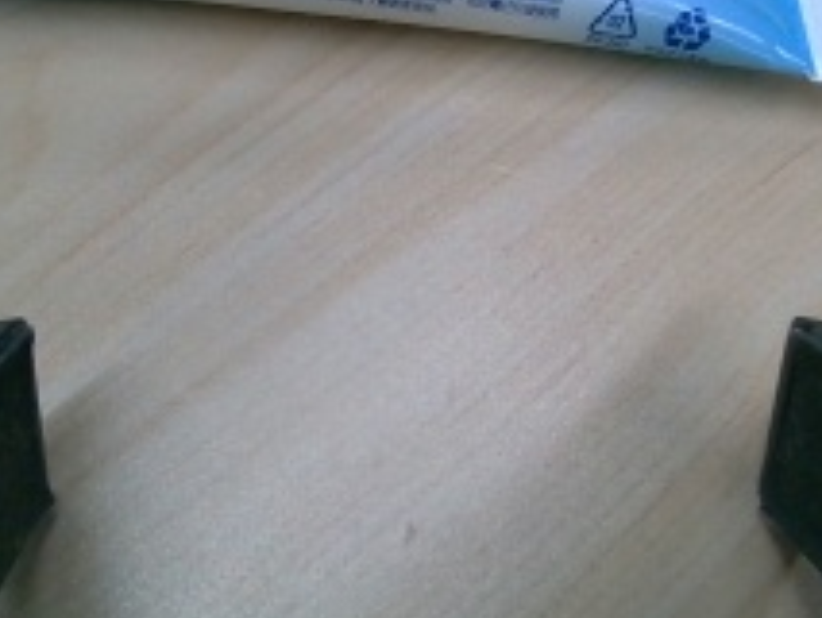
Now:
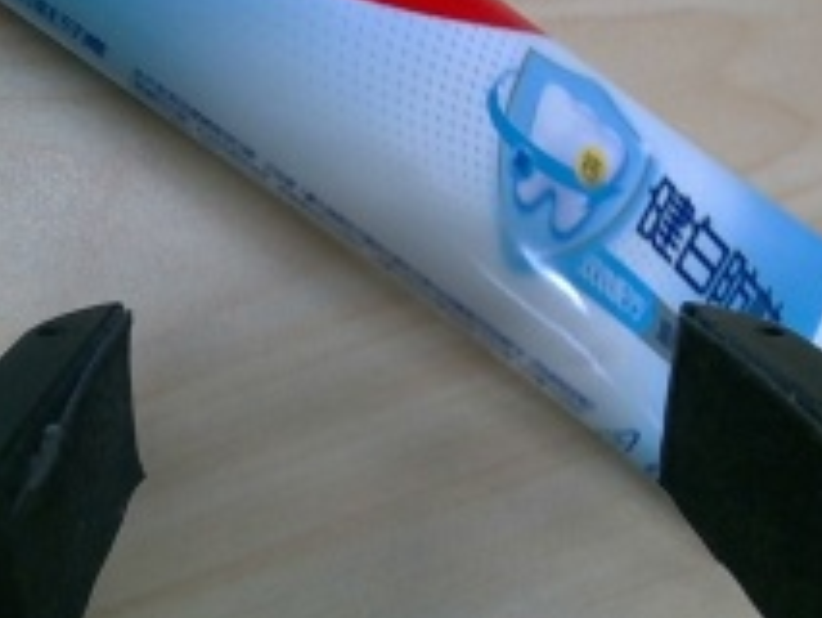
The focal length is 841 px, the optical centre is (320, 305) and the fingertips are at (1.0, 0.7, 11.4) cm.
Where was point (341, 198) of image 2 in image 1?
out of view
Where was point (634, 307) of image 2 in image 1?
out of view
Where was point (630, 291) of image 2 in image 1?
out of view
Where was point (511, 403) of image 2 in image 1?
[509, 75]
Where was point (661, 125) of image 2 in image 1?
out of view
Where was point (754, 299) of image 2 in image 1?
out of view
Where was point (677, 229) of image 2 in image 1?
out of view
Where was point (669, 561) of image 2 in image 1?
[784, 146]
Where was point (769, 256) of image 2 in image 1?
out of view
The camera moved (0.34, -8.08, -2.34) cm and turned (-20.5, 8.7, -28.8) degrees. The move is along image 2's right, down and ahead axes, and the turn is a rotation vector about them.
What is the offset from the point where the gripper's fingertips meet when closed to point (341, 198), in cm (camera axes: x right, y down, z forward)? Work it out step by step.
Match in image 1: out of view, so can't triangulate
Depth by eye ≈ 11.4 cm
Right of the camera = (x - centre x) · depth / focal length = (341 - 320) · 11.4 / 841 = 0.3 cm
Down from the camera = (y - centre y) · depth / focal length = (198 - 305) · 11.4 / 841 = -1.5 cm
From the fingertips = (right, down, depth) - fingertips = (0.3, -1.5, 11.4) - (1.0, 0.7, 11.4) = (-0.7, -2.2, 0.0) cm
Would the fingertips close on that exact spot? no
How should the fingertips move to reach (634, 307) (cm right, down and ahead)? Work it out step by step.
Match in image 1: out of view, so can't triangulate
Depth by eye ≈ 12.2 cm
Right of the camera = (x - centre x) · depth / focal length = (634 - 320) · 12.2 / 841 = 4.6 cm
Down from the camera = (y - centre y) · depth / focal length = (307 - 305) · 12.2 / 841 = 0.0 cm
From the fingertips = (right, down, depth) - fingertips = (4.6, 0.0, 12.2) - (1.0, 0.7, 11.4) = (3.6, -0.7, 0.8) cm
Would the fingertips close on that exact spot? maybe
